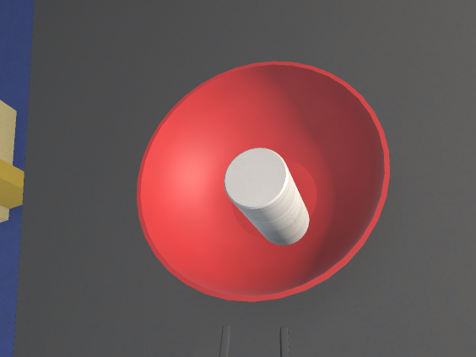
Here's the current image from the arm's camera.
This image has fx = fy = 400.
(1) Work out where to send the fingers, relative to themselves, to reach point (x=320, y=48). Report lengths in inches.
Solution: 2.1 inches right / 1.1 inches up / 11.3 inches forward
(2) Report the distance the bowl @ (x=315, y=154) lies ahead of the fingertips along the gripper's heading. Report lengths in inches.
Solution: 7.8 inches
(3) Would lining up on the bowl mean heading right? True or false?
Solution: true
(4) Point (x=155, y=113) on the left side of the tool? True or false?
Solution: true
